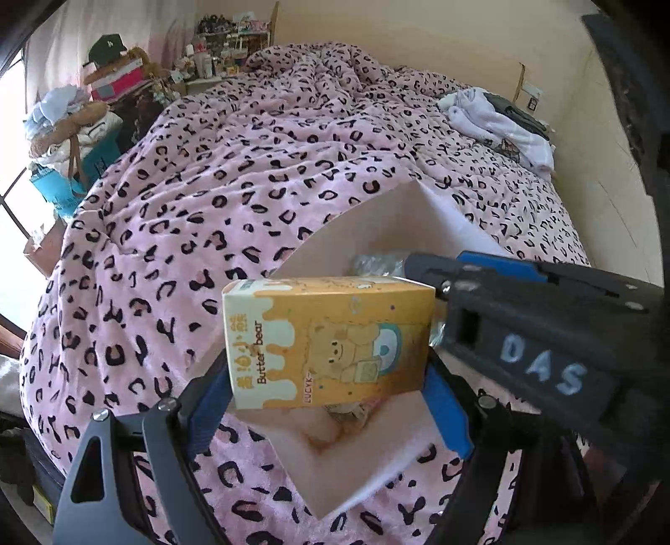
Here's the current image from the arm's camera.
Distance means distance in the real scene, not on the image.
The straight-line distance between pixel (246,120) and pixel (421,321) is 0.736 metres.
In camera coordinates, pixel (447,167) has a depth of 0.569 metres.
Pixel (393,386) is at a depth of 0.095 metres.
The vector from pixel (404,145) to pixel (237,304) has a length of 0.609 metres.
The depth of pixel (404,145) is 0.542 metres.
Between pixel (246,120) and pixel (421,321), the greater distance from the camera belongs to pixel (246,120).
